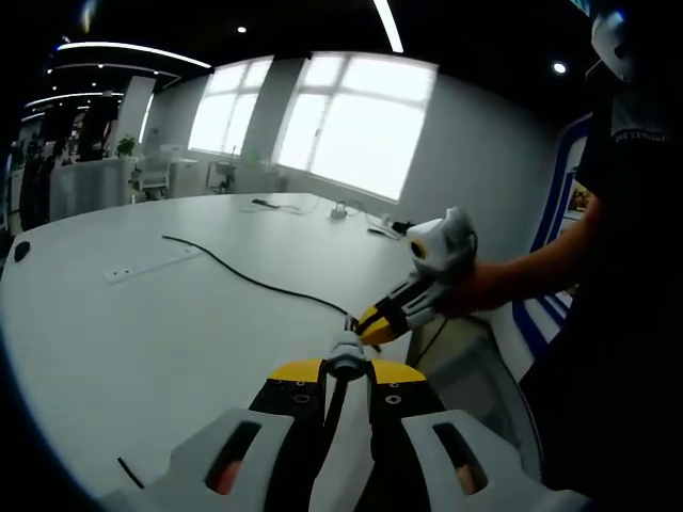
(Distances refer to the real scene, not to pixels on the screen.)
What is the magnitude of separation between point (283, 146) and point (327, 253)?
263.9 cm

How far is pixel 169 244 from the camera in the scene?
0.51 meters

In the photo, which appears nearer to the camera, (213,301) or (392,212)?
(213,301)

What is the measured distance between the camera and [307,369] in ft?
0.32

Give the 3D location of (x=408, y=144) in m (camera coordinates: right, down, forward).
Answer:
(0.694, -1.265, 2.219)

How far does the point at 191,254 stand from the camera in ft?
1.69

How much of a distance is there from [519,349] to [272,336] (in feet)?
6.79

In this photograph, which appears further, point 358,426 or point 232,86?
point 232,86

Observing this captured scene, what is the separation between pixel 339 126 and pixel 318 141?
13.40 inches

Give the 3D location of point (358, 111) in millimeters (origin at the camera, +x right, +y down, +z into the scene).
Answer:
(149, -1777, 2318)

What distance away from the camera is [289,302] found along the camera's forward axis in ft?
1.59

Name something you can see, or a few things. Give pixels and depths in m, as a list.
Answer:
- gland (347, 353): 0.111 m

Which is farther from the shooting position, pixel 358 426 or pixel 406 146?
pixel 406 146

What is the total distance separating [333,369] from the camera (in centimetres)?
10.8

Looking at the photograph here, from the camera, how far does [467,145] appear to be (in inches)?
75.89

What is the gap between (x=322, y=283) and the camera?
0.61 meters

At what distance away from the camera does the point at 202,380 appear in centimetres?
23.5

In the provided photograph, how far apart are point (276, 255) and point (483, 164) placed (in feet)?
7.52
